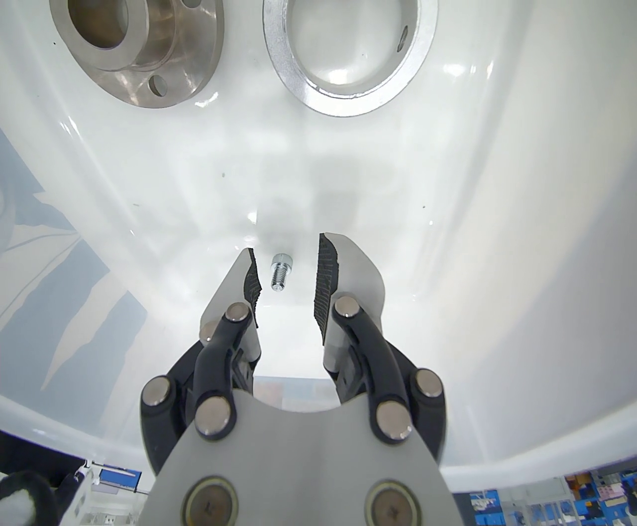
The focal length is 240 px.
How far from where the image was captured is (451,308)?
163mm

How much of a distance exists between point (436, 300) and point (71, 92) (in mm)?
218

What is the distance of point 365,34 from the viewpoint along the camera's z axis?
0.07m

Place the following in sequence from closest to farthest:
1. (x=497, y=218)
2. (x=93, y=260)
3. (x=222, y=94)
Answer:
(x=222, y=94) < (x=497, y=218) < (x=93, y=260)

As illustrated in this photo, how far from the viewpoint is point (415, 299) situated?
0.16 metres

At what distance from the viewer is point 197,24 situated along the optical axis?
0.07 m

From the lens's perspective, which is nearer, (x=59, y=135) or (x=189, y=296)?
(x=59, y=135)

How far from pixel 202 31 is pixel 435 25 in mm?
69

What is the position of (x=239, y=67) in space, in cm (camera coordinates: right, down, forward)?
(-2.4, -6.6, 8.3)

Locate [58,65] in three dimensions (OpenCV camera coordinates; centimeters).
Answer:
(-9.6, -7.3, 8.3)

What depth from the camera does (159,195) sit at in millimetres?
121

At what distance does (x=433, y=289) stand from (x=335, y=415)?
0.398ft

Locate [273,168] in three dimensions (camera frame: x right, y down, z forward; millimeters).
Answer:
(-15, -38, 107)

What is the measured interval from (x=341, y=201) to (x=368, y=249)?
0.03m

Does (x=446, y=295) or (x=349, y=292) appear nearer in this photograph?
(x=349, y=292)

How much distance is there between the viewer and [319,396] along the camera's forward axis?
0.13 meters

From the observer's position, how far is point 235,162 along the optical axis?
10.7 centimetres

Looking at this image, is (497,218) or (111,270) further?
(111,270)

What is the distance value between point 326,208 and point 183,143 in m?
0.07

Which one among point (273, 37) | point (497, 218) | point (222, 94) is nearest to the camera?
point (273, 37)

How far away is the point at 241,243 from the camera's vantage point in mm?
139

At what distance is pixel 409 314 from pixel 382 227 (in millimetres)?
82

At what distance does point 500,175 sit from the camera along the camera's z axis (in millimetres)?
101
